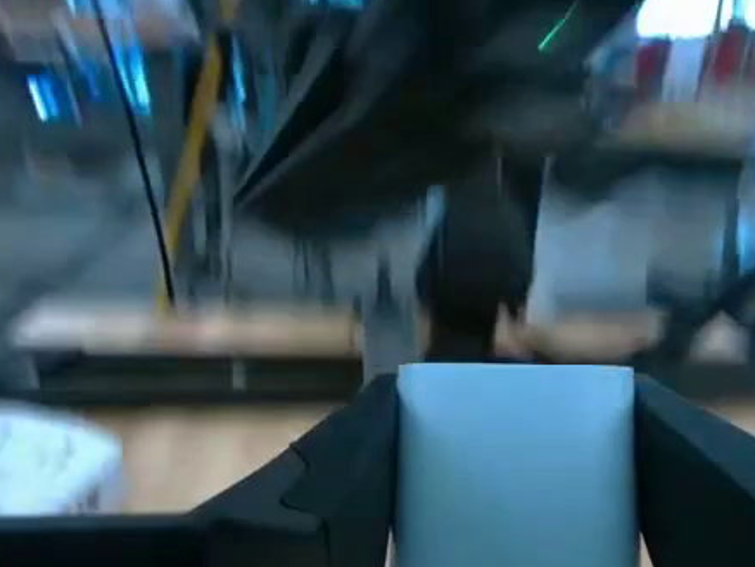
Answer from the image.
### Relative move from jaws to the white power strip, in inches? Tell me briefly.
Approximately 10.6 inches to the left, 5.4 inches down and 6.9 inches forward.

